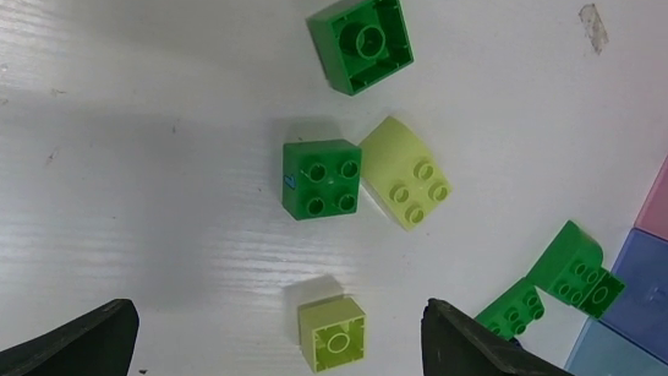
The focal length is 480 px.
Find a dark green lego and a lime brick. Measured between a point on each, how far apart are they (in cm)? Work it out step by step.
Dark green lego: pixel (361, 41), depth ≈ 20.2 cm
Lime brick: pixel (401, 173), depth ≈ 23.0 cm
Offset in the image plane ≈ 5.6 cm
Depth offset = 23.0 - 20.2 = 2.8 cm
Distance = sqrt(offset in the image plane^2 + depth offset^2) = sqrt(5.6^2 + 2.8^2) = 6.3 cm
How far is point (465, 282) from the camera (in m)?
0.31
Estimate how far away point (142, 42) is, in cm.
18.5
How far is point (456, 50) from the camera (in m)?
0.23
